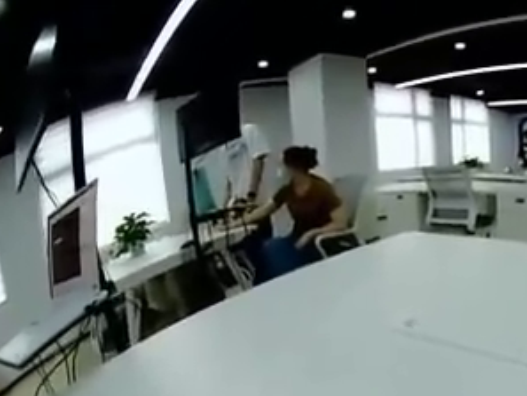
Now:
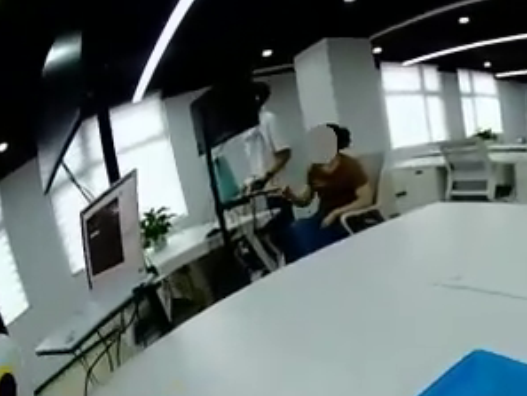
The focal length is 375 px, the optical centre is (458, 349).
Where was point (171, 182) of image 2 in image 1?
[155, 185]
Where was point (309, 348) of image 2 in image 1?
[242, 395]
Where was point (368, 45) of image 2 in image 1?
[363, 64]
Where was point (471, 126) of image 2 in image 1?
[459, 153]
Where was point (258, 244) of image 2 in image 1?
[231, 259]
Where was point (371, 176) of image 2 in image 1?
[347, 200]
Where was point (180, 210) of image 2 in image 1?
[161, 216]
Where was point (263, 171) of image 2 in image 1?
[247, 183]
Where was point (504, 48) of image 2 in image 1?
[497, 77]
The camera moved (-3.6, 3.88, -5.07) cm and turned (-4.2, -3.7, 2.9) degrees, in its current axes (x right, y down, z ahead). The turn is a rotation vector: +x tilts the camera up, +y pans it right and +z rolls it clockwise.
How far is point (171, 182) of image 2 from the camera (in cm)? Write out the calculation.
Match in image 1: (155, 185)
Lens distortion: too large to triangulate
Depth by eye ≈ 296.5 cm
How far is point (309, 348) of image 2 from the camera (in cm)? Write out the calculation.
Match in image 1: (242, 395)
Lens distortion: too large to triangulate
Depth by eye ≈ 46.6 cm
